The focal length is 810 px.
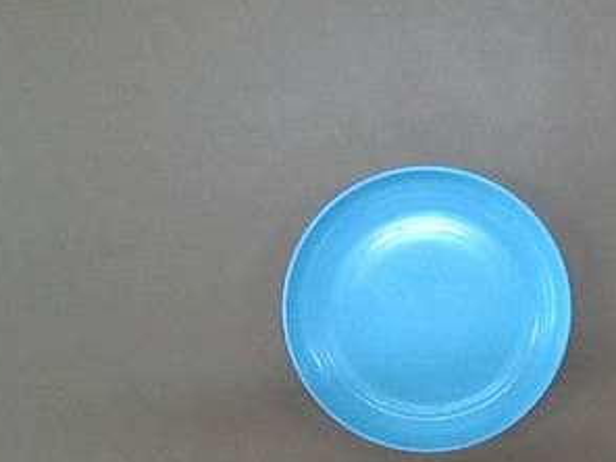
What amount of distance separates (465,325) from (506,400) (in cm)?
6.0

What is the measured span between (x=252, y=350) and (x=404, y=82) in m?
0.22

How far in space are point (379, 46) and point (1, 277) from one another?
31.1cm

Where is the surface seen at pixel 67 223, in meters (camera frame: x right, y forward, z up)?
(-0.165, 0.600, 0.003)

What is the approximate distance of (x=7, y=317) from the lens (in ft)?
2.00

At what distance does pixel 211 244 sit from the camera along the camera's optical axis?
0.59 meters

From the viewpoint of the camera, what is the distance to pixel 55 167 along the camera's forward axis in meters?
0.60

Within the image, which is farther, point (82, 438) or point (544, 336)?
point (82, 438)

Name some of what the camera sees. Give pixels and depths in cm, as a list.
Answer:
- blue plate (425, 306): 56.0 cm

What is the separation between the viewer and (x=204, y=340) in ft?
1.93

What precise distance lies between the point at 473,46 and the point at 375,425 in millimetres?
269

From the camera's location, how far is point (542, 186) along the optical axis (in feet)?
1.81

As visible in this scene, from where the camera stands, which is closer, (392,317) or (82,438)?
(392,317)

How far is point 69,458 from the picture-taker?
0.61 m

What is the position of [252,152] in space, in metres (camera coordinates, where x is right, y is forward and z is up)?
(-0.036, 0.579, 0.052)

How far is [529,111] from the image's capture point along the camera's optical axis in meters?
0.55

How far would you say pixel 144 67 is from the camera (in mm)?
588
